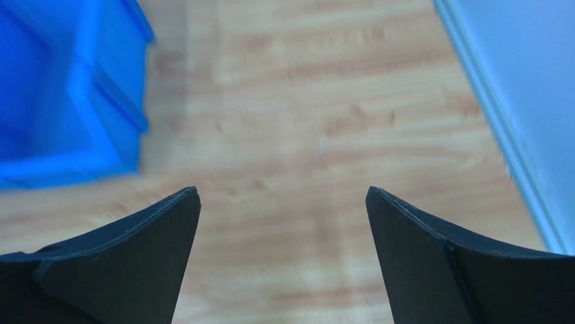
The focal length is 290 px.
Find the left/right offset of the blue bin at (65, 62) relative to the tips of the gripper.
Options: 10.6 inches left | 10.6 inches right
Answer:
10.6 inches left
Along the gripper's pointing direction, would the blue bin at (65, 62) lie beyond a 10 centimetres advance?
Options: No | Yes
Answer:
Yes
